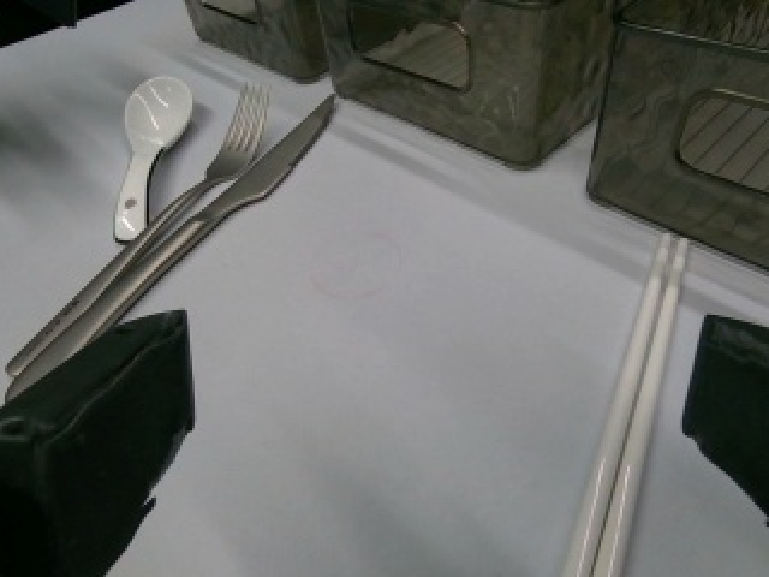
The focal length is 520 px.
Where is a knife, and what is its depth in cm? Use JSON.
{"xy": [263, 179], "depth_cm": 26.9}
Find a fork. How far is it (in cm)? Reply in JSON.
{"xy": [236, 150], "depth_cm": 29.0}
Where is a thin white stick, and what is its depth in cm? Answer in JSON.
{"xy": [599, 501], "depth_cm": 14.6}
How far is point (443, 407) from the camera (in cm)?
17.3
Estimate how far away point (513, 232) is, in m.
0.223
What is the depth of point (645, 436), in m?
0.156
